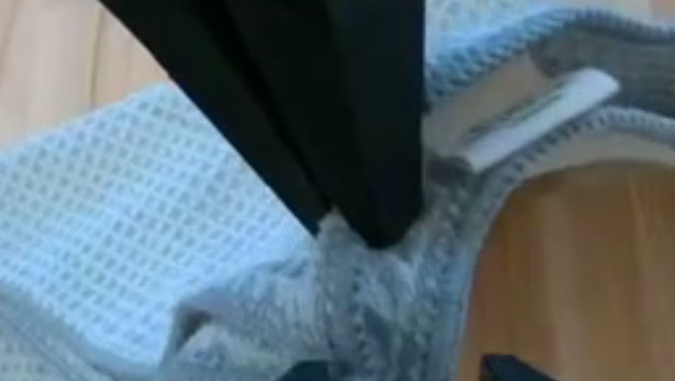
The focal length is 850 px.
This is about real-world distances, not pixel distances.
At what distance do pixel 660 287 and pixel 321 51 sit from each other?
7.01 inches

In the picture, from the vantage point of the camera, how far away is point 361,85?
0.320ft

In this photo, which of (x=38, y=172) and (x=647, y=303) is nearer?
(x=647, y=303)

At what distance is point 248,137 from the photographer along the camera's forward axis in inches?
4.30

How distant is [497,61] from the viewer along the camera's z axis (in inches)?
5.02

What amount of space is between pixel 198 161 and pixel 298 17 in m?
0.229

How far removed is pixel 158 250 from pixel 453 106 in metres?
0.198

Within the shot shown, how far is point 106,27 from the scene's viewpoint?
39.0cm

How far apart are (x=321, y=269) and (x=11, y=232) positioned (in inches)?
9.82

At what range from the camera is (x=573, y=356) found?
242mm

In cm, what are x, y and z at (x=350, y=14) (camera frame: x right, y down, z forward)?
(0.1, -1.9, 9.2)

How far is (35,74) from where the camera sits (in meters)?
0.398

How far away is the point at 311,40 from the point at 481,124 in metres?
0.040

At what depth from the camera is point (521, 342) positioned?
0.250m

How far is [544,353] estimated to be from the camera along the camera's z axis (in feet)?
0.806

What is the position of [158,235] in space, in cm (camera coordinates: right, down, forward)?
(-6.4, 1.6, 30.5)

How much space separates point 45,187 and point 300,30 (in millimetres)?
264

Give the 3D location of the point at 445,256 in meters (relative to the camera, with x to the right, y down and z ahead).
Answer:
(0.014, 0.009, 0.115)

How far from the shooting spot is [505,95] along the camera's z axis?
128 mm
